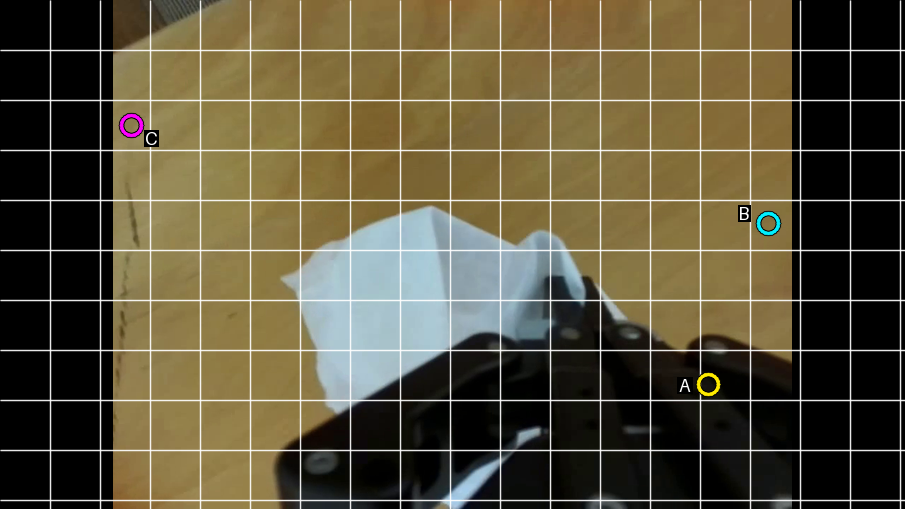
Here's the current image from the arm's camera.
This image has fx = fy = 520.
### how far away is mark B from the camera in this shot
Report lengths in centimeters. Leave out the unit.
21.2

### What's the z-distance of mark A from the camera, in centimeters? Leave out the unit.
9.8

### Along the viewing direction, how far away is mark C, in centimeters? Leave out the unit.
17.2

